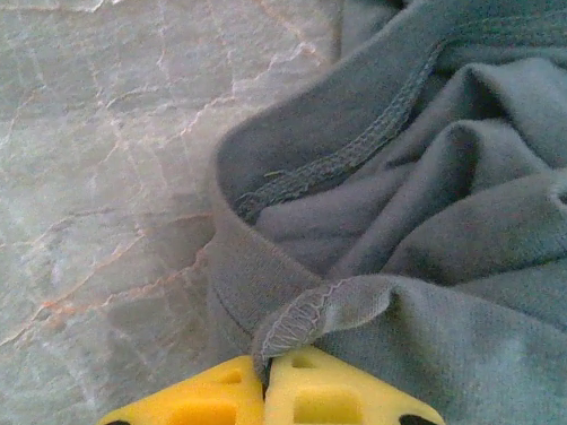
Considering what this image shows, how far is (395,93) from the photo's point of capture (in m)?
0.124

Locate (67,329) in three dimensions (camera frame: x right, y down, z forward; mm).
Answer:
(-68, 37, 137)

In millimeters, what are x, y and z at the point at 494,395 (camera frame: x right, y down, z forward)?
(36, 31, 78)

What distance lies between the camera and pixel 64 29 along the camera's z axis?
140 millimetres

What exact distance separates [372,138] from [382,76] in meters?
0.018

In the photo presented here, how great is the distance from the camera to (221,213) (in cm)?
11.4

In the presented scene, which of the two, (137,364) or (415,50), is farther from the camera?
(137,364)

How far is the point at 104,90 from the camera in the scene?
0.142 meters

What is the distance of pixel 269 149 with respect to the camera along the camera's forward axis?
129 millimetres

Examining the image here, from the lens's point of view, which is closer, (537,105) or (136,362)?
(537,105)

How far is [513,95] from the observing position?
0.331 ft

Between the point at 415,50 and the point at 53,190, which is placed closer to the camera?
the point at 415,50

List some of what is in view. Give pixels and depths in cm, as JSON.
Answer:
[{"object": "t-shirt", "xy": [469, 170], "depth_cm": 10.7}]

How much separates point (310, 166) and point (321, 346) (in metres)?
0.062

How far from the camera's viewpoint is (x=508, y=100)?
0.333ft

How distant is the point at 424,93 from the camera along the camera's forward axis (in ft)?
0.409
